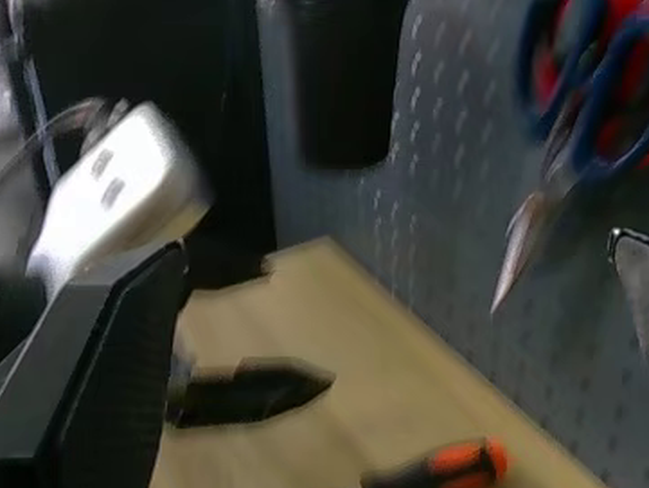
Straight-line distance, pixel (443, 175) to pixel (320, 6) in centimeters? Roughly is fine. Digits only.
14
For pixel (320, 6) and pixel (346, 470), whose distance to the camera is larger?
pixel (346, 470)
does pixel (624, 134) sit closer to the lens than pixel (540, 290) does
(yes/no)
Yes.
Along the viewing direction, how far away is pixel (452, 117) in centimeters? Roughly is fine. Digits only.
42
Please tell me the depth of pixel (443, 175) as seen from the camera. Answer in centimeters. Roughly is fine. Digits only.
45
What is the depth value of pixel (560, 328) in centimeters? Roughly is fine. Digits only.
40
